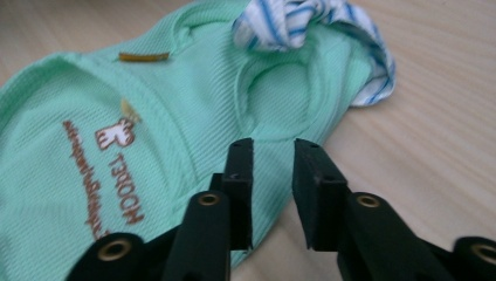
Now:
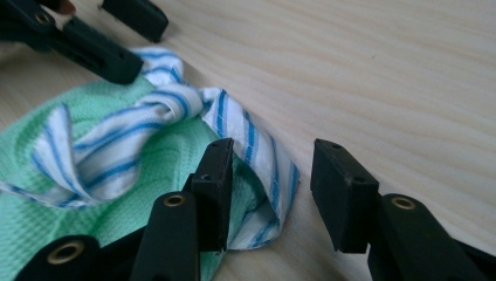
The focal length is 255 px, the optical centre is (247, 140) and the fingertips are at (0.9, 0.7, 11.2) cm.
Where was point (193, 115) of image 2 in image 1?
[326, 13]
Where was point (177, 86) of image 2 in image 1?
out of view
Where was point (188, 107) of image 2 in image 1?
[325, 5]
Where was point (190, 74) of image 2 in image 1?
out of view
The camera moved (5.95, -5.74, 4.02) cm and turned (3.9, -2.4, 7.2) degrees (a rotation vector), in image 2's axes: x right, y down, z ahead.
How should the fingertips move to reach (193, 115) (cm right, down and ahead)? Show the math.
Same point in image 1: (326, 13)
Lens distortion: small
Without the rotation = (326, 13) rotated by (-3.9, 2.4, -7.2) degrees = (320, 23)
Disparity in x = 320 - 193 = 127 px
Pixels from centre = 320 - 247 = 73 px
Depth = (focal length * move right - pixels from centre * move ahead) / disparity = (255 * 5.95 - 73 * 4.02) / 127 = (1517.25 - 293.46) / 127 = 1223.79 / 127 = 9.6 cm
Right of the camera = (x - centre x) * depth / focal length = (193 - 247) * 9.6 / 255 = -2.0 cm
Down from the camera = (y - centre y) * depth / focal length = (115 - 140) * 9.6 / 255 = -0.9 cm
Offset = (right, down, depth) - fingertips = (-2.0, -0.9, 9.6) - (0.9, 0.7, 11.2) = (-2.9, -1.6, -1.6) cm
Would the fingertips close on that exact spot? no
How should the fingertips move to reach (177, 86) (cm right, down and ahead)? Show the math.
Same point in image 1: out of view, so can't triangulate
Depth: about 11.0 cm
Right of the camera = (x - centre x) * depth / focal length = (177 - 247) * 11.0 / 255 = -3.0 cm
Down from the camera = (y - centre y) * depth / focal length = (86 - 140) * 11.0 / 255 = -2.3 cm
Offset = (right, down, depth) - fingertips = (-3.0, -2.3, 11.0) - (0.9, 0.7, 11.2) = (-3.9, -3.0, -0.2) cm
Would the fingertips close on that exact spot? no
